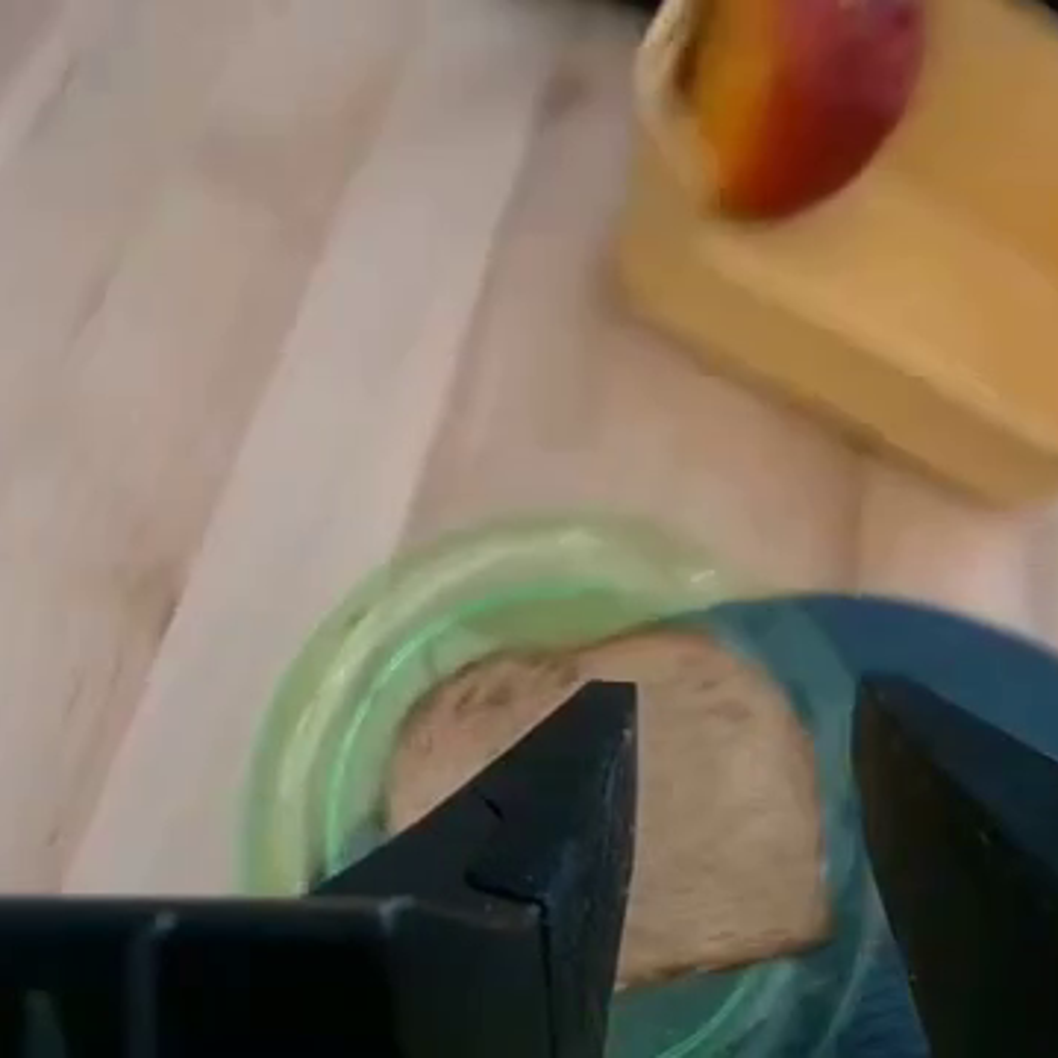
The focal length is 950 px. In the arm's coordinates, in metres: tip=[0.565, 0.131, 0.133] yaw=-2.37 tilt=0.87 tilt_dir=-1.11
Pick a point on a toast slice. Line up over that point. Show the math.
Toast slice: pixel (727, 800)
Spot straight below the gripper: (512, 857)
Error right in the image ≈ 0.052 m
Error up in the image ≈ 0.015 m
Image right, in the arm's axes = (cos(yaw), sin(yaw)) = (cos(-2.37), sin(-2.37)) = (-0.717, -0.697)
Image up, in the arm's axes = (-sin(yaw), cos(yaw)) = (0.697, -0.717)
Move = error right * image right + error up * image up = 0.052 * (-0.717, -0.697) + 0.015 * (0.697, -0.717) = (-0.027, -0.047) m
Target = tip + move = (0.565, 0.131) + (-0.027, -0.047) = (0.538, 0.084) m
Distance to move = sqrt((-0.027)^2 + (-0.047)^2) = 0.054 m
Lined up already (within 0.02 m)? 0.054 >= 0.02, so no
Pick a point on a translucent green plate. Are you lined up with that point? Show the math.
Translucent green plate: pixel (333, 733)
Spot straight below the gripper: (512, 857)
Error right in the image ≈ -0.045 m
Error up in the image ≈ 0.026 m
Image right, in the arm's axes = (cos(yaw), sin(yaw)) = (cos(-2.37), sin(-2.37)) = (-0.717, -0.697)
Image up, in the arm's axes = (-sin(yaw), cos(yaw)) = (0.697, -0.717)
Move = error right * image right + error up * image up = -0.045 * (-0.717, -0.697) + 0.026 * (0.697, -0.717) = (0.050, 0.013) m
Target = tip + move = (0.565, 0.131) + (0.050, 0.013) = (0.615, 0.144) m
Distance to move = sqrt(0.050^2 + 0.013^2) = 0.052 m
Lined up (within 0.02 m)? 0.052 >= 0.02, so no
